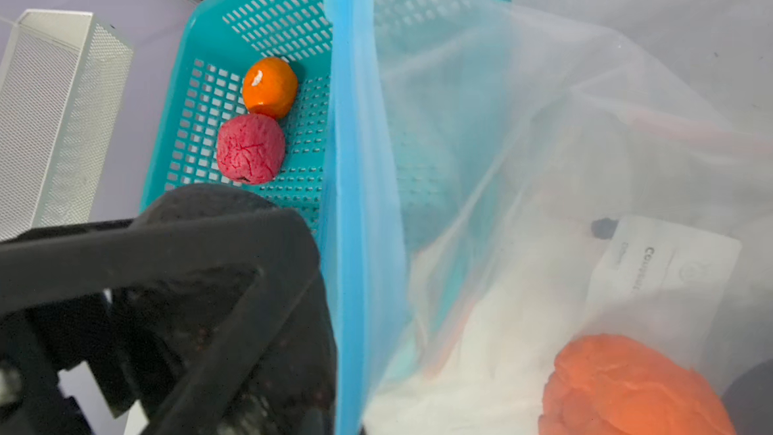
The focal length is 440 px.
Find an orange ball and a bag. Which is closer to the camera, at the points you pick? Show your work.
Orange ball: pixel (269, 89), depth ≈ 45.5 cm
Bag: pixel (733, 278), depth ≈ 20.1 cm
Comparison: 20.1 < 45.5
Closer: bag
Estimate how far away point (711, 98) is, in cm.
22.4
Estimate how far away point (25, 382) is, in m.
0.076
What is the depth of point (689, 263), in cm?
20.9
